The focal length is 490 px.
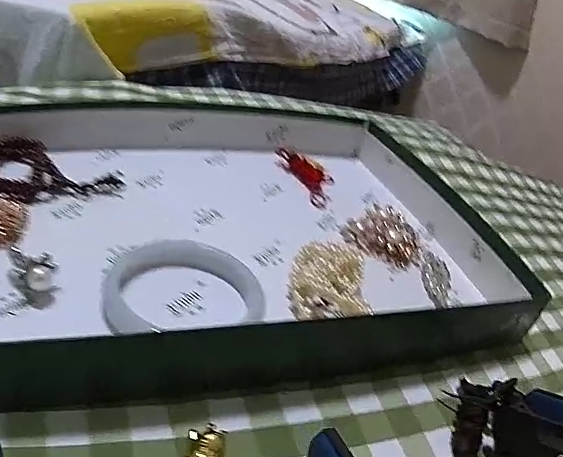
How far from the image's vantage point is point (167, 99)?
482 mm

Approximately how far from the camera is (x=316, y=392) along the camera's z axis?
18.6cm

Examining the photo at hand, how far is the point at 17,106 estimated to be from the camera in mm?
276

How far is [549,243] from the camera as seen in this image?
39.8cm

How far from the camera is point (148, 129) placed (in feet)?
1.05

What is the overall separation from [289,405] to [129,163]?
19.6 cm

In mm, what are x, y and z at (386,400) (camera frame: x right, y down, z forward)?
(47, 69, 193)

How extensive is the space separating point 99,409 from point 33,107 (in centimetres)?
21.6

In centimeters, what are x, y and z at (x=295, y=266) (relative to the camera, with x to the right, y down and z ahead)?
(0.7, 1.9, 24.0)

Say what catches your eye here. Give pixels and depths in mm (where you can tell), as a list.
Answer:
- bangle (183,296)
- bed (78,16): 446 mm
- pearl ring (35,275)
- tray (157,368): 151 mm

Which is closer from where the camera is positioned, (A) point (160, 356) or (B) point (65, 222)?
(A) point (160, 356)

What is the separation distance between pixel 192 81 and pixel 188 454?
561 mm

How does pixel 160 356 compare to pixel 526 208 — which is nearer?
pixel 160 356

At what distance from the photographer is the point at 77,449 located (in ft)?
0.45

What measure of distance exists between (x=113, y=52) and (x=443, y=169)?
36.1 cm

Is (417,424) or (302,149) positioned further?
(302,149)

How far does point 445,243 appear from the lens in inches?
12.28

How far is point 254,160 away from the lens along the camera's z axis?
0.35 m
